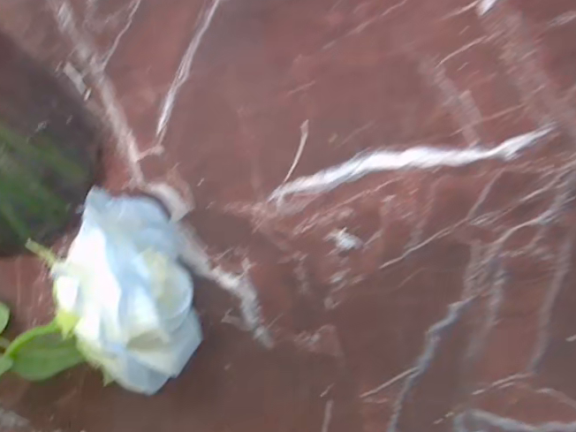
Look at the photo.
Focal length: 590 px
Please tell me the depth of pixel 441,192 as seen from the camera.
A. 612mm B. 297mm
B
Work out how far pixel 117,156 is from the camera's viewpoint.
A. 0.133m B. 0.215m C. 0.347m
C
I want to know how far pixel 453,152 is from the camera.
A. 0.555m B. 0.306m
B
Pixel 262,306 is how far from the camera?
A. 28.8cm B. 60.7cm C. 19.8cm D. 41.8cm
A
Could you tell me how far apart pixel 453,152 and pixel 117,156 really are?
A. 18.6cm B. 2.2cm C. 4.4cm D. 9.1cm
A
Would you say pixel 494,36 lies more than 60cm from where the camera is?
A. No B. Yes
A
